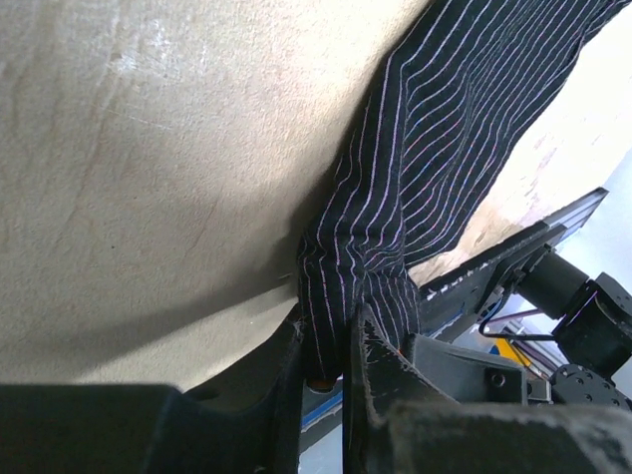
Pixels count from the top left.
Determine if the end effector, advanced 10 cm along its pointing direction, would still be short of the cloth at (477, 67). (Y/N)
N.

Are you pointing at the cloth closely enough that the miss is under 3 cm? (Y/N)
N.

